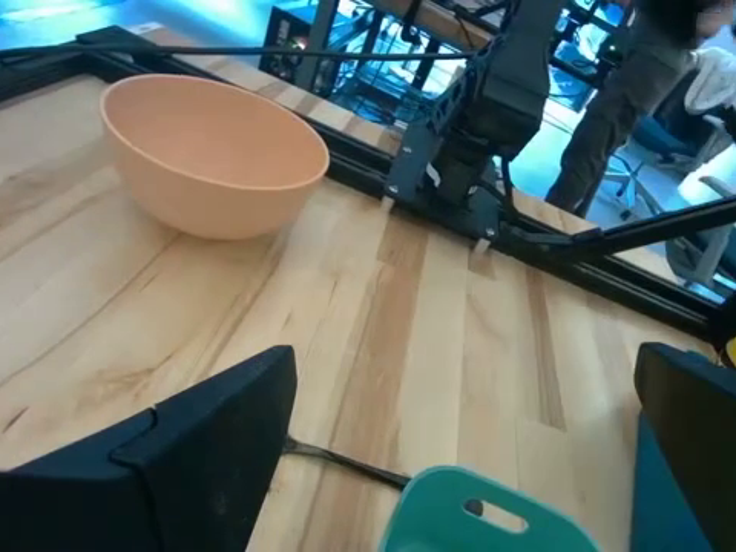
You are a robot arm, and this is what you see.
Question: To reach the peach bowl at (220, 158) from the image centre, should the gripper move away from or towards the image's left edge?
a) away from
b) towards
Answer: b

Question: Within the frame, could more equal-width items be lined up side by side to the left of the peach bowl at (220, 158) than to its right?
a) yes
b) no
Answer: b

